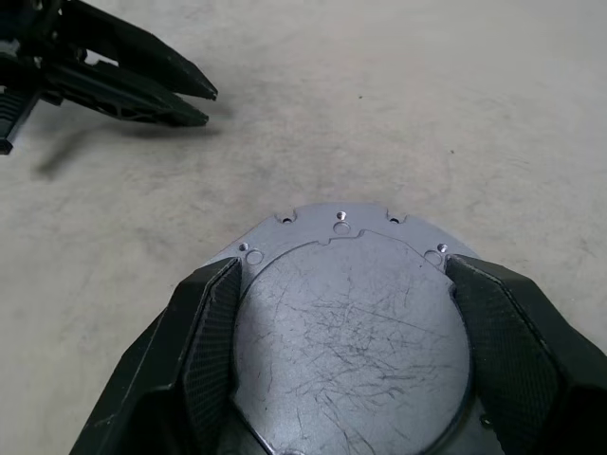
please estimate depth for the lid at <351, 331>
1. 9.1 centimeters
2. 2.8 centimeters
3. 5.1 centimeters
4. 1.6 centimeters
1
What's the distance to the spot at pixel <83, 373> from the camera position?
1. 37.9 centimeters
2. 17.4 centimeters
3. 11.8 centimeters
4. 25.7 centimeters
3
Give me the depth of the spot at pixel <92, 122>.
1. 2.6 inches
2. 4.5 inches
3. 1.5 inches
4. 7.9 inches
4
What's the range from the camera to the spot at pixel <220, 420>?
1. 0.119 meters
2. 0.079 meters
2
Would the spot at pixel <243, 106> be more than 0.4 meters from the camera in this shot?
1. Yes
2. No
2
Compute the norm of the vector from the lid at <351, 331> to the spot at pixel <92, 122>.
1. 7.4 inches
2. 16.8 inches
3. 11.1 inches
1
